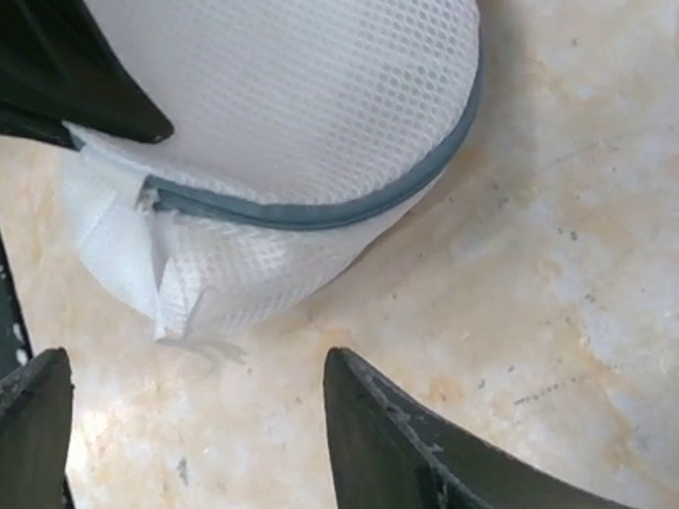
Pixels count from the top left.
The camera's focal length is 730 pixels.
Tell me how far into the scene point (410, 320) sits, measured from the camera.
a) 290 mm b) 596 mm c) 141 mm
a
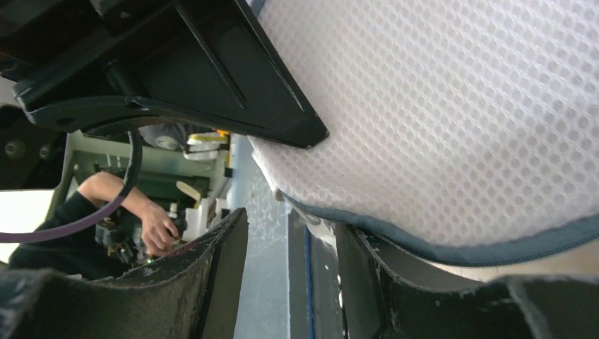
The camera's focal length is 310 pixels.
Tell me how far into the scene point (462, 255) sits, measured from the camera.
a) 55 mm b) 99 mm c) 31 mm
b
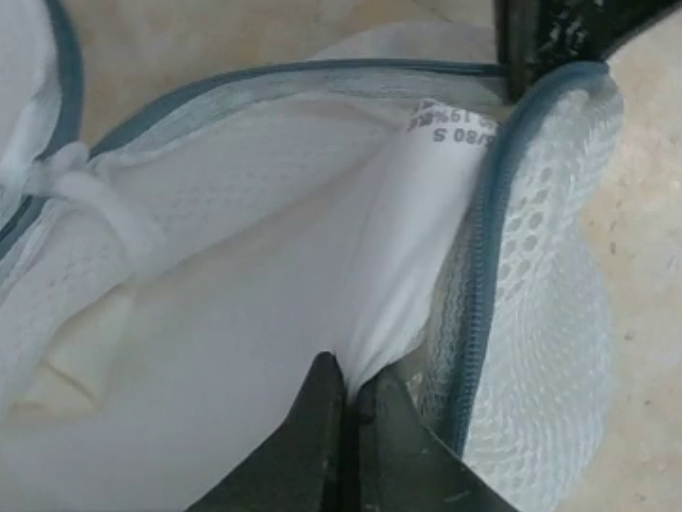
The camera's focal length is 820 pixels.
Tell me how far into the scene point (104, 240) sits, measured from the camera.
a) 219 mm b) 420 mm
a
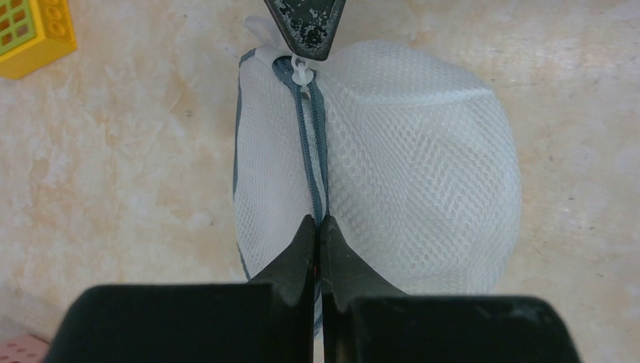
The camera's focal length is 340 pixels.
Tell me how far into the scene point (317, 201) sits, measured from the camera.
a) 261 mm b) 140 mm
b
